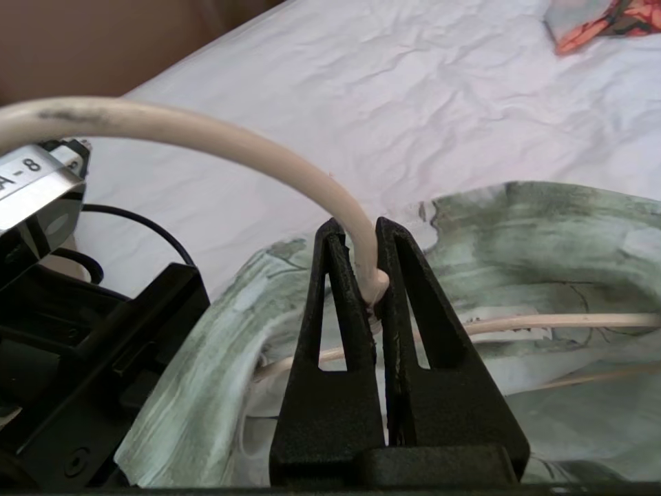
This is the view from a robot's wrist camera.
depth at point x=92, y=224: 0.723 m
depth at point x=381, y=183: 0.627 m
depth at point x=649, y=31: 0.649 m
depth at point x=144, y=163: 0.744 m
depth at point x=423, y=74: 0.703 m
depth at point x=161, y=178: 0.720 m
